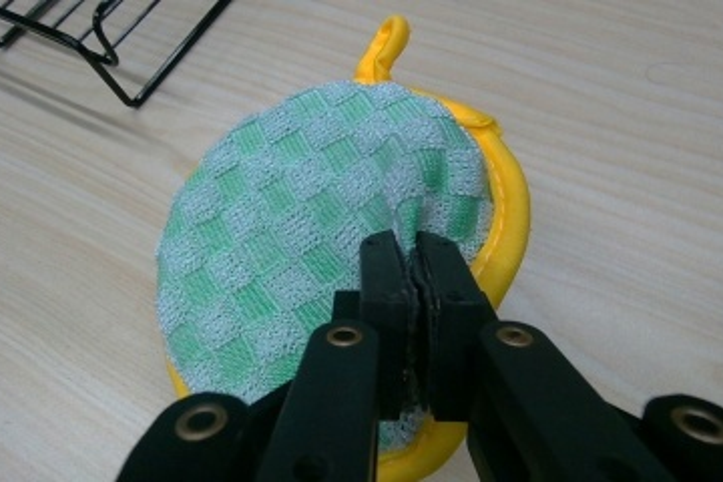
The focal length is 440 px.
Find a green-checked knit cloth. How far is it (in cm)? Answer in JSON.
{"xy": [350, 165], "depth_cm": 12.5}
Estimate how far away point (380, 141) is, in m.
0.127
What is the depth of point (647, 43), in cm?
22.0
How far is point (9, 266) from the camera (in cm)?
19.9
